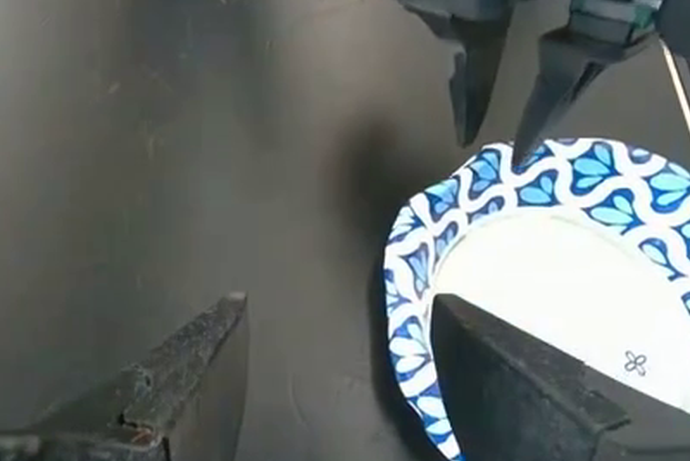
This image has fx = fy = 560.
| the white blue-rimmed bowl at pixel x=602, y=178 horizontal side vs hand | right |
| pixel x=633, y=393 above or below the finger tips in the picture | below |
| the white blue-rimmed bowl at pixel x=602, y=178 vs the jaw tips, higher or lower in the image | higher |
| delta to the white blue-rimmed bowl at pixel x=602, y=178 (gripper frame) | right: 6.1 inches; down: 1.0 inches; forward: 7.5 inches |
